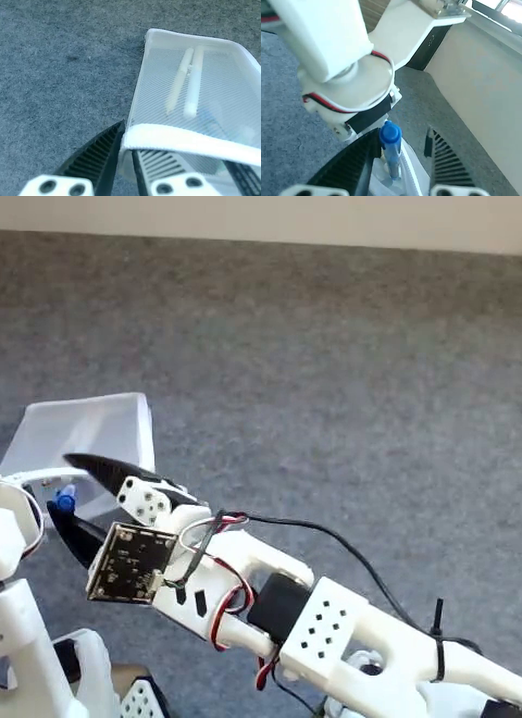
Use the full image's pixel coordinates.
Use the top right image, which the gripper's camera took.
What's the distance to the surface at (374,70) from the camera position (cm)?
About 11.1 centimetres from the camera.
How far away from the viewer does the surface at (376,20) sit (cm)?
It's roughly 61.1 centimetres from the lens.
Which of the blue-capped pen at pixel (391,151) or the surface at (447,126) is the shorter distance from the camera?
The blue-capped pen at pixel (391,151) is in front.
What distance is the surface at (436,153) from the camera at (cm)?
That's 10.0 centimetres.
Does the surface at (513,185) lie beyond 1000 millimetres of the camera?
No
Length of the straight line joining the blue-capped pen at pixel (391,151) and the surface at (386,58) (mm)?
approx 59 millimetres
